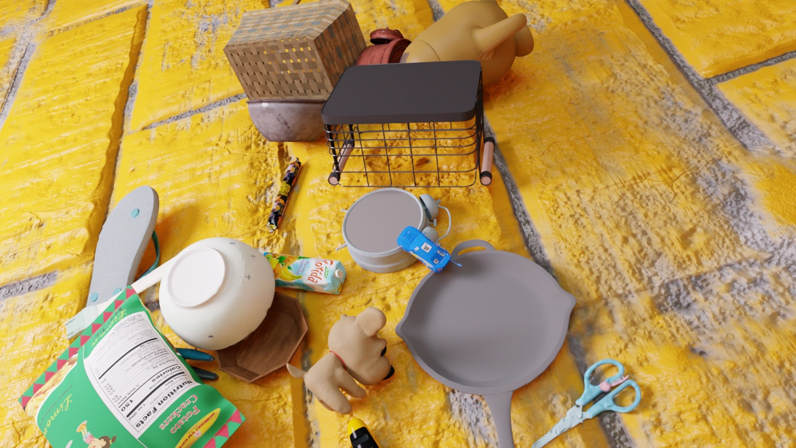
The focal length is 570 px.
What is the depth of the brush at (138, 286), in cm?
81.8
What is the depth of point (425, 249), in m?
0.700
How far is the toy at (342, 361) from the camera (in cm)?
66.7
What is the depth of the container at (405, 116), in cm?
82.9
